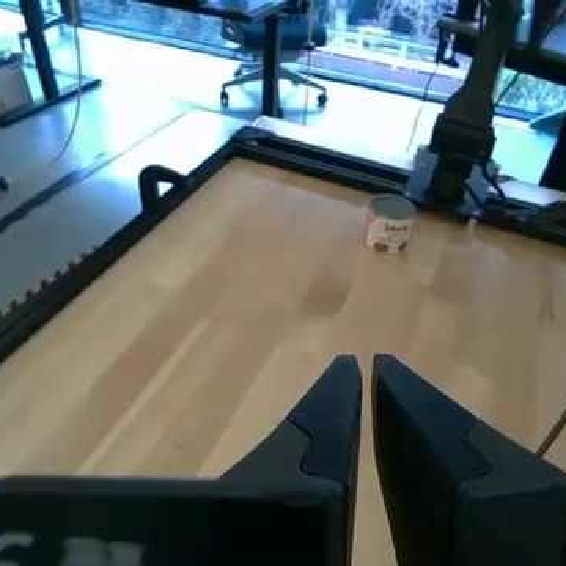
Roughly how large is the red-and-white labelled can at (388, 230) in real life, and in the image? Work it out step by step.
Physical size ≈ 7.8 cm
Edges: (385, 250), (394, 196)
Size in pixels = sqrt((394 - 385)^2 + (250 - 196)^2) = 55 px
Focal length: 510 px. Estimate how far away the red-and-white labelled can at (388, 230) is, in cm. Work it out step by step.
Distance = focal length * physical size / size in pixels = 510 * 7.8 / 55 = 72.3 cm
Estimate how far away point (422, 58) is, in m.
3.23
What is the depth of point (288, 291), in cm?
64.1
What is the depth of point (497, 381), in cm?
56.1
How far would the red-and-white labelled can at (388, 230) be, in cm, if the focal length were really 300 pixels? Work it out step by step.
Distance = focal length * physical size / size in pixels = 300 * 7.8 / 55 = 42.5 cm
